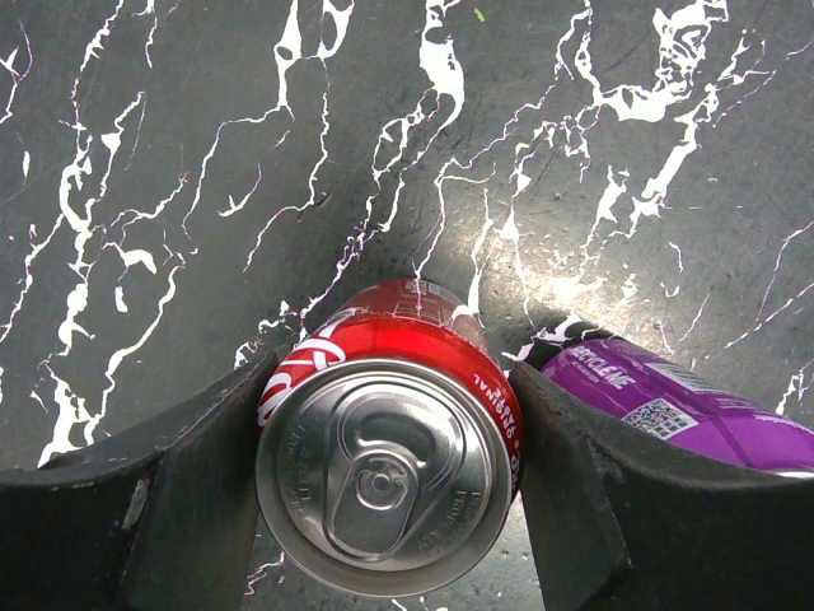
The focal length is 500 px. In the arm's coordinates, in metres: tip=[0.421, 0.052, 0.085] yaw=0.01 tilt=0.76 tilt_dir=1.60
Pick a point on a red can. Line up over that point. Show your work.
Red can: pixel (388, 439)
Where the gripper would land: (391, 372)
Gap right in the picture ≈ 0.002 m
Gap up in the picture ≈ -0.002 m
Picture right, in the arm's axes = (cos(yaw), sin(yaw)) = (cos(0.01), sin(0.01)) = (1.000, 0.010)
Picture up, in the arm's axes = (-sin(yaw), cos(yaw)) = (-0.010, 1.000)
Move = gap right × picture right + gap up × picture up = 0.002 × (1.000, 0.010) + (-0.002) × (-0.010, 1.000) = (0.002, -0.002) m
New position = tip + move = (0.421, 0.052) + (0.002, -0.002) = (0.423, 0.050) m
Length of the move = √(0.002² + (-0.002)²) = 0.003 m
Lined up before moving (within 0.02 m)? 0.003 < 0.02, so yes
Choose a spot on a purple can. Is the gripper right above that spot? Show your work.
Purple can: pixel (712, 421)
Where the gripper would land: (391, 372)
Gap right in the picture ≈ 0.078 m
Gap up in the picture ≈ -0.004 m
Picture right, in the arm's axes = (cos(yaw), sin(yaw)) = (cos(0.01), sin(0.01)) = (1.000, 0.010)
Picture up, in the arm's axes = (-sin(yaw), cos(yaw)) = (-0.010, 1.000)
Move = gap right × picture right + gap up × picture up = 0.078 × (1.000, 0.010) + (-0.004) × (-0.010, 1.000) = (0.078, -0.003) m
New position = tip + move = (0.421, 0.052) + (0.078, -0.003) = (0.499, 0.049) m
Length of the move = √(0.078² + (-0.003)²) = 0.078 m
Lined up (within 0.02 m)? 0.078 ≥ 0.02, so no
